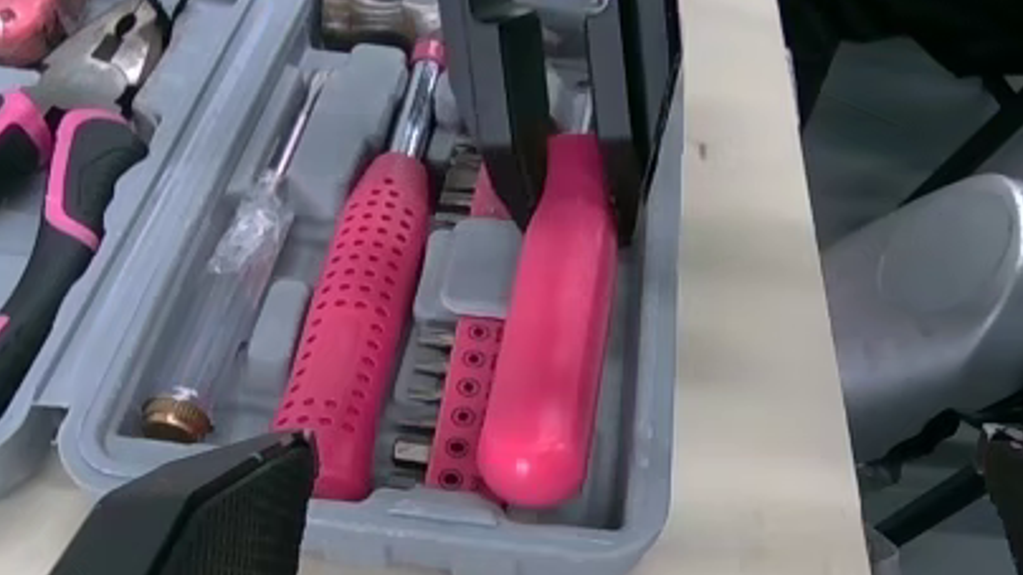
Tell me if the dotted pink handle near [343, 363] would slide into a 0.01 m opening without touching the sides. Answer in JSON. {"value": false}
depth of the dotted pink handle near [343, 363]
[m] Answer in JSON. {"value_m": 0.210}
